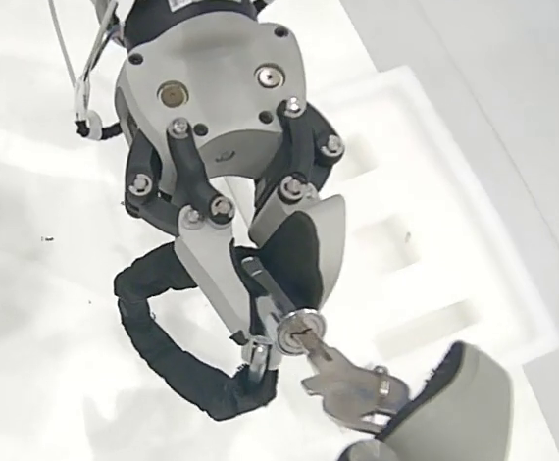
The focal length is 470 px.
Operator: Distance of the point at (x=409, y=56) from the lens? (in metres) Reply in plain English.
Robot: From the viewpoint of this photo, the point at (x=409, y=56) is 1.43 m away.
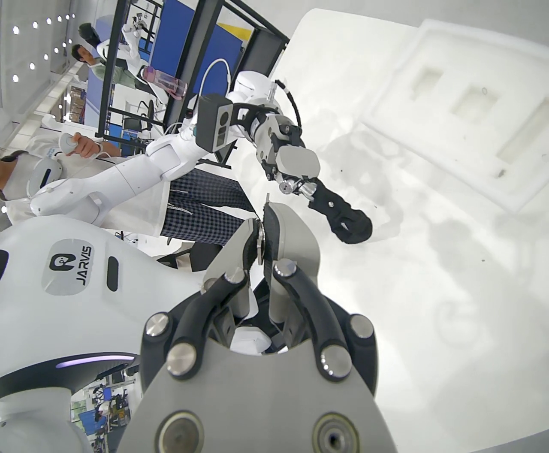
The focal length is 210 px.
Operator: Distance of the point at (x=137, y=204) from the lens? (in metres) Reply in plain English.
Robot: From the viewpoint of this photo, the point at (x=137, y=204) is 0.83 m away.
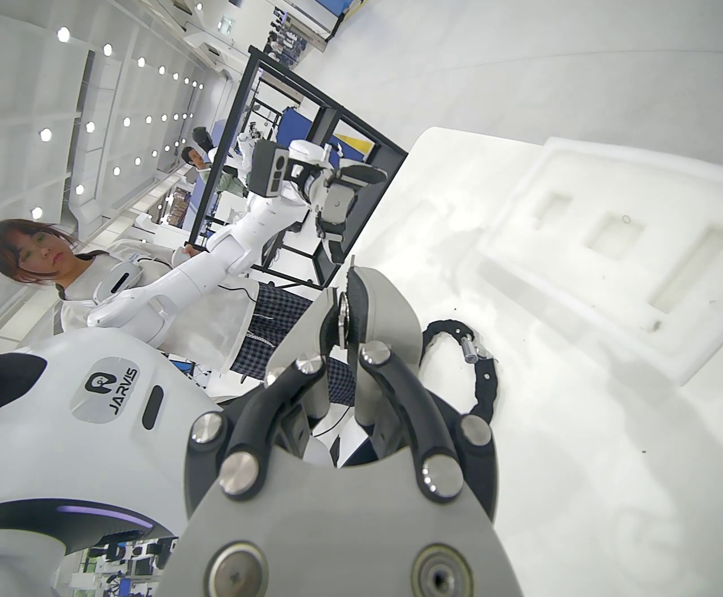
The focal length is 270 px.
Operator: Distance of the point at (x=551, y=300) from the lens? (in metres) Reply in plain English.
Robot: From the viewpoint of this photo, the point at (x=551, y=300) is 0.37 m away.
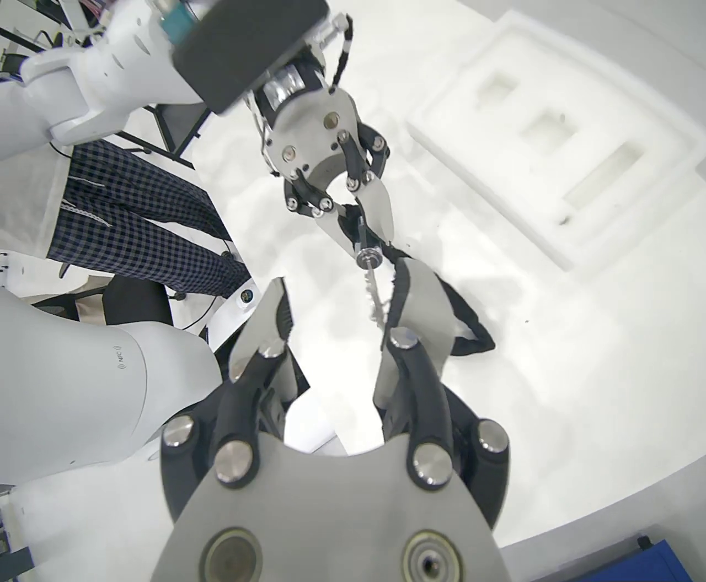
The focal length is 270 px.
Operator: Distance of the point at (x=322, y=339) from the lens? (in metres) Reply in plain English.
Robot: From the viewpoint of this photo, the point at (x=322, y=339) is 0.47 m away.
